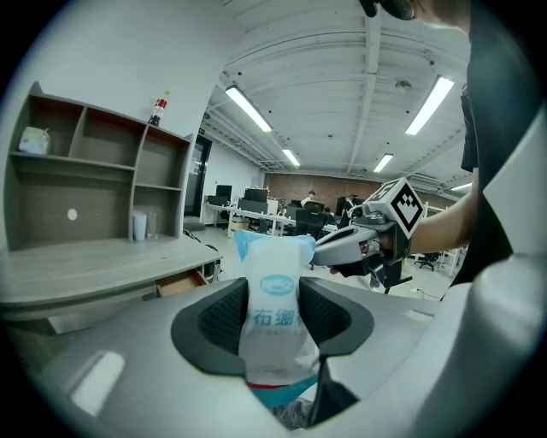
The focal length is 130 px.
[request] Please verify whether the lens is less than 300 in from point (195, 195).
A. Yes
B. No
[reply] A. Yes
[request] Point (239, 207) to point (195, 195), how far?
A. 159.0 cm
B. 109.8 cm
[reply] A. 159.0 cm
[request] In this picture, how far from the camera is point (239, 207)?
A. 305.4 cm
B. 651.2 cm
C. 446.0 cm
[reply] A. 305.4 cm
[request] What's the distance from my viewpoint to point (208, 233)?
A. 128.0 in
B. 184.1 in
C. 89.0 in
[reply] A. 128.0 in
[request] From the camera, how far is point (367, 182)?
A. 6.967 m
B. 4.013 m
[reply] B. 4.013 m
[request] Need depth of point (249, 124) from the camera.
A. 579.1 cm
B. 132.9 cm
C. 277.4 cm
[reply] C. 277.4 cm
